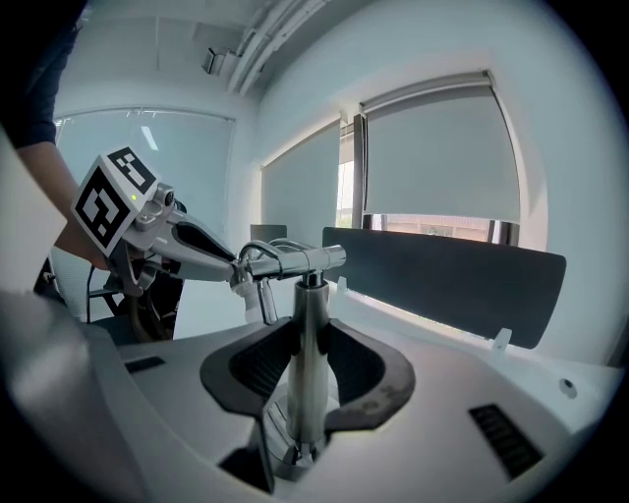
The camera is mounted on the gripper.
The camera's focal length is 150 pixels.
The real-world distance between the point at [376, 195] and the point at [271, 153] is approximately 117.7 cm.
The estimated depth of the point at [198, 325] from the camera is 30.7 cm.
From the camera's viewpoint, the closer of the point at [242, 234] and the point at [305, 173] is the point at [305, 173].
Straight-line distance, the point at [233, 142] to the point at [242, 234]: 112.9 cm.
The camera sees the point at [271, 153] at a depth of 131.8 cm.
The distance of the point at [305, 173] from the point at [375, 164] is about 53.8 cm.
